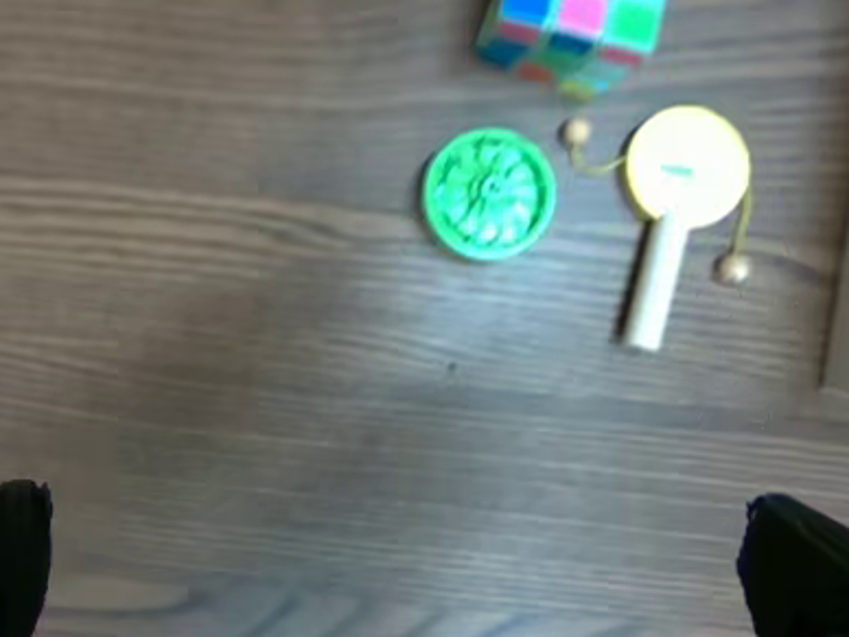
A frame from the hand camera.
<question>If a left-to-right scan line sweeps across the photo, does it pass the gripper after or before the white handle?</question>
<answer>before</answer>
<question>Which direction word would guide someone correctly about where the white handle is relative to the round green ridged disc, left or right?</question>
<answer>right</answer>
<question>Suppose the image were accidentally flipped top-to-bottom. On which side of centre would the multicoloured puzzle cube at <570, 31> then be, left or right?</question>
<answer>right</answer>
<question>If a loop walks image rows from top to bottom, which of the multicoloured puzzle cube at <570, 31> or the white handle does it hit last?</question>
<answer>the white handle</answer>
